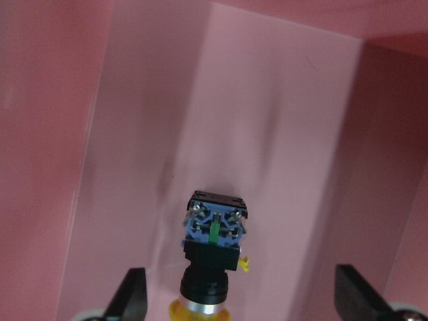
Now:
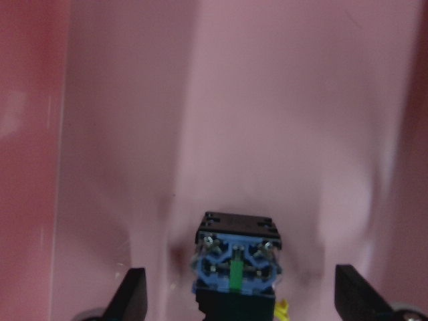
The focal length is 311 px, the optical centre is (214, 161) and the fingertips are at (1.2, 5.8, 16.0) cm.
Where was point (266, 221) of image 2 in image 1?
[238, 199]
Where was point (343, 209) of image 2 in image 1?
[294, 196]
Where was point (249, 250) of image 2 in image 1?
[225, 216]
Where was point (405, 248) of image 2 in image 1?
[336, 227]
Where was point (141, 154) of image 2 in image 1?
[151, 143]
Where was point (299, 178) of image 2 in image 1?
[265, 170]
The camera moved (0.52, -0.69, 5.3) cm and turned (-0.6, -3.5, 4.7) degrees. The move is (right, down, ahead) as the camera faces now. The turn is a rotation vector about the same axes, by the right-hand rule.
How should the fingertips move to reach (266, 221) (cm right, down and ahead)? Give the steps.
Match in image 1: (238, 199)
Lens distortion: small
With the camera's turn undone = (238, 199) rotated by (0.6, 3.5, -4.7) degrees = (260, 193)
Parallax in y = 193 - 221 = -28 px
Pixels from centre = 193 - 161 = 32 px
Depth = (focal length × move down - pixels from centre × move ahead) / parallax = (311 × (-0.69) - 32 × 5.3) / (-28) = (-214.59 - 169.6) / (-28) = -384.19 / (-28) = 13.7 cm
Right of the camera = (x - centre x) × depth / focal length = (266 - 214) × 13.7 / 311 = 2.3 cm
Down from the camera = (y - centre y) × depth / focal length = (221 - 161) × 13.7 / 311 = 2.6 cm
From the fingertips = (right, down, depth) - fingertips = (2.3, 2.6, 13.7) - (1.2, 5.8, 16.0) = (1.1, -3.2, -2.3) cm
Would the fingertips close on that exact spot? no
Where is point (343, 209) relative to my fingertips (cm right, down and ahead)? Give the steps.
Match in image 1: (294, 196)
Lens distortion: small
With the camera's turn undone = (294, 196) rotated by (0.6, 3.5, -4.7) degrees = (317, 186)
Parallax in x = 317 - 343 = -26 px
Pixels from centre = 317 - 214 = 103 px
Depth = (focal length × move right - pixels from centre × move ahead) / parallax = (311 × 0.52 - 103 × 5.3) / (-26) = (161.72 - 545.9) / (-26) = -384.18 / (-26) = 14.8 cm
Right of the camera = (x - centre x) × depth / focal length = (343 - 214) × 14.8 / 311 = 6.1 cm
Down from the camera = (y - centre y) × depth / focal length = (209 - 161) × 14.8 / 311 = 2.3 cm
From the fingertips = (right, down, depth) - fingertips = (6.1, 2.3, 14.8) - (1.2, 5.8, 16.0) = (4.9, -3.5, -1.2) cm
Would the fingertips close on that exact spot? no
